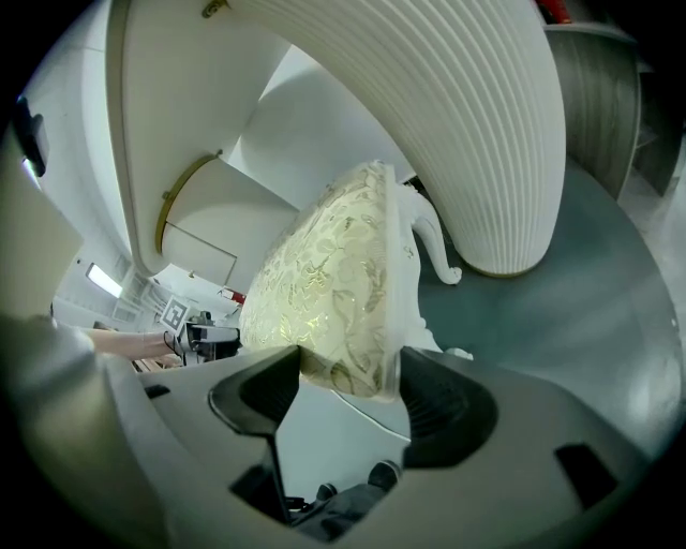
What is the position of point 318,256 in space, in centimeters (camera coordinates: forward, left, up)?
(11.3, 1.9, 1.0)

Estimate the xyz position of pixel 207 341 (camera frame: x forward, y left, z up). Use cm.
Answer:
(22.7, 25.0, -12.9)

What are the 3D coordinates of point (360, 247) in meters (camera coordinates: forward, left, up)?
(0.101, -0.010, 0.015)

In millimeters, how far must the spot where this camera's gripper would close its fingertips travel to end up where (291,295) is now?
50

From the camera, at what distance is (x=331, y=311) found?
97 mm

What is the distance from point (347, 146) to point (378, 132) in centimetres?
13.4

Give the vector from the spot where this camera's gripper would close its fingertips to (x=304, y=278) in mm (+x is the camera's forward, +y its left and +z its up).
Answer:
(8, 22, 47)

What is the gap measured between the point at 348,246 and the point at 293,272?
0.051 metres

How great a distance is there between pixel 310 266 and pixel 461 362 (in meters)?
0.105

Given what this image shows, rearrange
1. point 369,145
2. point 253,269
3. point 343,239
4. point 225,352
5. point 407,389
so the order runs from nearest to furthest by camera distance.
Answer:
point 407,389
point 343,239
point 225,352
point 253,269
point 369,145

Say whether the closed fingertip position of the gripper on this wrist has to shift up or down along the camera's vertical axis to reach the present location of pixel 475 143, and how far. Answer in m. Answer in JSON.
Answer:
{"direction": "up", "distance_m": 0.189}

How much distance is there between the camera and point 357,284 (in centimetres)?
9.5

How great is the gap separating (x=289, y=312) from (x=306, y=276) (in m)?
0.030

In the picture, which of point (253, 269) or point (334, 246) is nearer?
point (334, 246)

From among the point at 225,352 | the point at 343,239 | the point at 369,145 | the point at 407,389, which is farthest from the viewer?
the point at 369,145

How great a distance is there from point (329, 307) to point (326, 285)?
0.046ft

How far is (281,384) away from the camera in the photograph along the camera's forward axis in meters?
0.071

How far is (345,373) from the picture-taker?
82 mm

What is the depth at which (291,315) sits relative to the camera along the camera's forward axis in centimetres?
11.3

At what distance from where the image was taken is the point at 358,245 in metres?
0.102

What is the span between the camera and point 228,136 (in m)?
0.439

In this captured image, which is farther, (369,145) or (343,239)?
(369,145)

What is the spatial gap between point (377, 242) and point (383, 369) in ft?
0.236

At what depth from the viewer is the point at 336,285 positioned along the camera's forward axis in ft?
0.330

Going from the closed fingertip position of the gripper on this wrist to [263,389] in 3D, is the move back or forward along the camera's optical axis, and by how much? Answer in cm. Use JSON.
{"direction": "back", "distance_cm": 5.0}

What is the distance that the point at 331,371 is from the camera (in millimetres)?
86

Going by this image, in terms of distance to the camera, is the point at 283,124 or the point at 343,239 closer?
the point at 343,239
